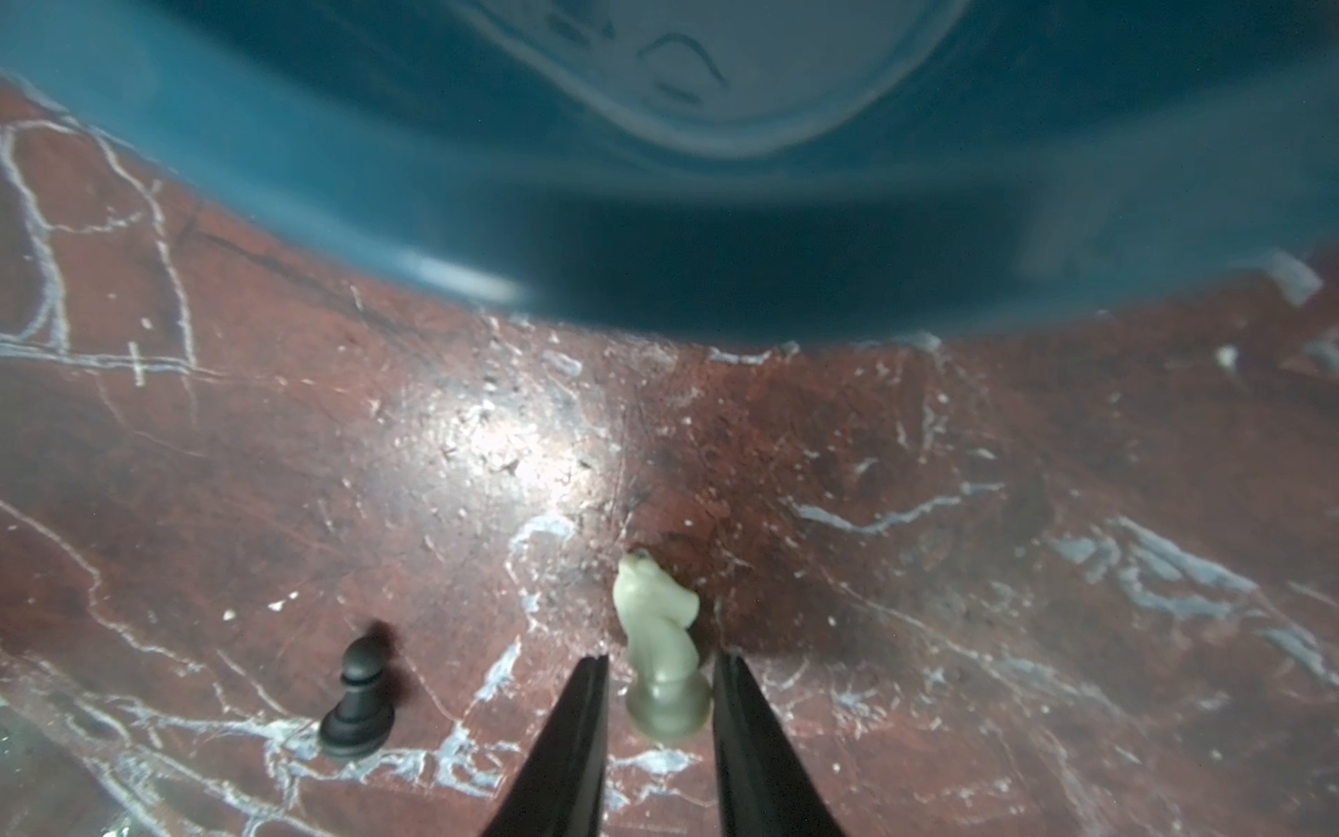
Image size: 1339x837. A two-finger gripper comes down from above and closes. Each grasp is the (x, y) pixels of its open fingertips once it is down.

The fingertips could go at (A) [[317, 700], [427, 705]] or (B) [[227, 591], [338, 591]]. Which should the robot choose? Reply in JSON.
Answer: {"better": "A", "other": "misses"}

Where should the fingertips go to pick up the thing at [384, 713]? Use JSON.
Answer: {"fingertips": [[305, 696], [438, 690]]}

